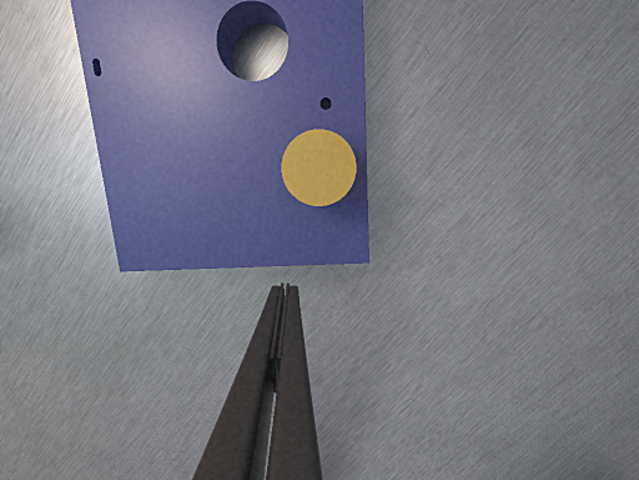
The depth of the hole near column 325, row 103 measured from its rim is 13 millimeters.
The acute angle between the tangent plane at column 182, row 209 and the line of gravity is 90°.
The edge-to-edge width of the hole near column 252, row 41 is 50 millimeters.
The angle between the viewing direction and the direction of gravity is 12°.
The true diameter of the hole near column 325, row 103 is 8 millimeters.
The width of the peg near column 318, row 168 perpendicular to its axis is 48 millimeters.
